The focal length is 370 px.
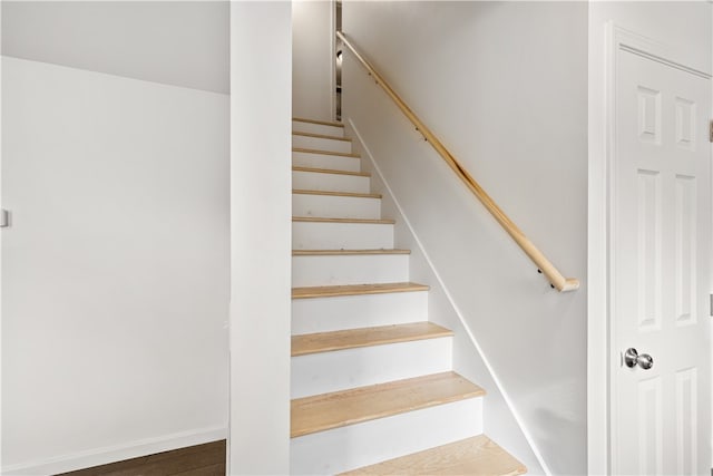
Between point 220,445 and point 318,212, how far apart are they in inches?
65.6

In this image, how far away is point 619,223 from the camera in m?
1.31

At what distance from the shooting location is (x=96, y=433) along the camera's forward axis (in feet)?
7.29

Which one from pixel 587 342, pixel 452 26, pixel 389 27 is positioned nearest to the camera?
pixel 587 342

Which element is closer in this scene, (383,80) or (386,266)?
(386,266)

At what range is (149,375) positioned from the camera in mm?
2365

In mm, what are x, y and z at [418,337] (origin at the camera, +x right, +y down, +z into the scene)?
(298, 478, 1780)

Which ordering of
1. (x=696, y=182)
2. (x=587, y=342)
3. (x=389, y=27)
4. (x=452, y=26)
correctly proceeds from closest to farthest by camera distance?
1. (x=587, y=342)
2. (x=696, y=182)
3. (x=452, y=26)
4. (x=389, y=27)

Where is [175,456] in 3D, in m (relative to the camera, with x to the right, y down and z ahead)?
(-1.13, 1.36, 2.30)

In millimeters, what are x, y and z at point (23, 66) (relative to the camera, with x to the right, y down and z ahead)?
(-1855, -957, 2061)

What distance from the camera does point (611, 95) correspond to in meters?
1.27

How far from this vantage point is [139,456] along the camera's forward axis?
90.4 inches

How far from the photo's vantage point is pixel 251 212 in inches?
42.4

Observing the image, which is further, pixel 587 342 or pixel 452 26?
pixel 452 26

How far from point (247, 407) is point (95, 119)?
6.89 feet

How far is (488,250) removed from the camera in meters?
1.67

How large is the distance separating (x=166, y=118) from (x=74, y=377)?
5.50 feet

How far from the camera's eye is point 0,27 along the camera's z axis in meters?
1.89

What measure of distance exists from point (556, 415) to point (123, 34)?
111 inches

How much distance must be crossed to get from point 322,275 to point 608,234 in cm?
134

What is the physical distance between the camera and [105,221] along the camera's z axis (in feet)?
7.45

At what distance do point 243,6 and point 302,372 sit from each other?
133cm

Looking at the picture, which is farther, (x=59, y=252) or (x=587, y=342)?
(x=59, y=252)
